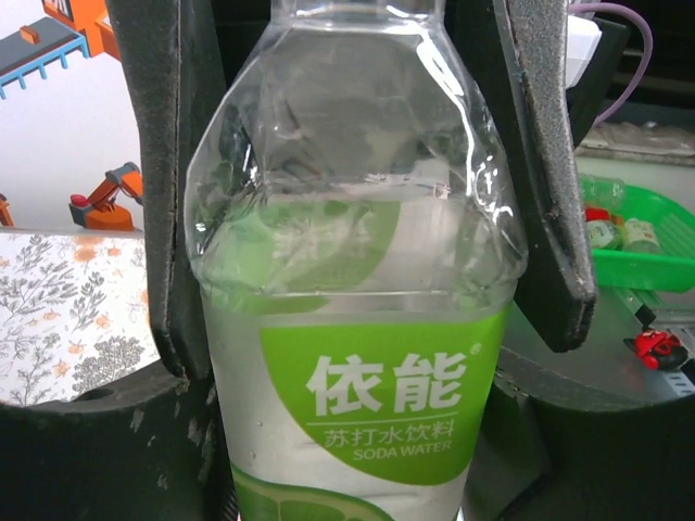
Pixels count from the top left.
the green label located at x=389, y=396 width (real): 3.6 centimetres
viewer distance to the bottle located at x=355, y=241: 6.2 centimetres
